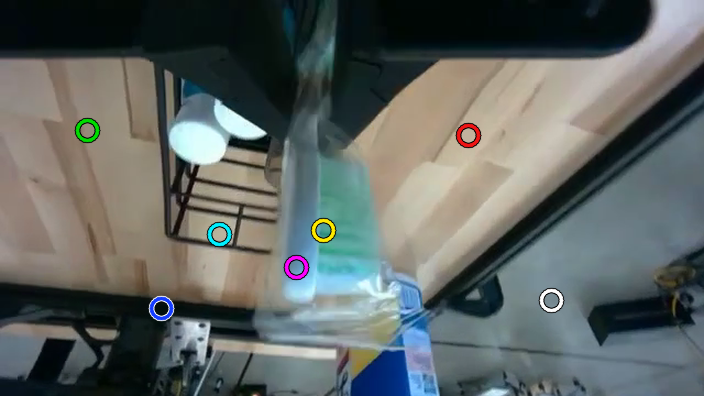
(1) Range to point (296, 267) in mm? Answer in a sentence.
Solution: Point (296, 267) appears at a camera distance of 76 mm.
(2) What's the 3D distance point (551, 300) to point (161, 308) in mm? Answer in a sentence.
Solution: Measured in 3D, the distance from point (551, 300) to point (161, 308) is 2636 mm.
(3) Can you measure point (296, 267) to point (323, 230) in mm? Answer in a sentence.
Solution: From point (296, 267) to point (323, 230) it is 11 mm.
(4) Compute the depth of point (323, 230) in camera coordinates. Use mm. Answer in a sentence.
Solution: Point (323, 230) is at a depth of 83 mm.
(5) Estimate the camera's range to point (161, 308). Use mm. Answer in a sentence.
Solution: The distance between the lens and point (161, 308) is 430 mm.
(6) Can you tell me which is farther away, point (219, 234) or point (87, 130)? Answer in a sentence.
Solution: Comparing point (87, 130) and point (219, 234), the more distant object is point (219, 234).
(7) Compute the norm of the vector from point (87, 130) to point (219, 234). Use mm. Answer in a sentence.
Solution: Between point (87, 130) and point (219, 234), the distance is 141 mm.
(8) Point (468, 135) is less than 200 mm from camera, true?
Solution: Nope.
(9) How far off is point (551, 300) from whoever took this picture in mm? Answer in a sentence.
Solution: The range from the camera to point (551, 300) is 2424 mm.
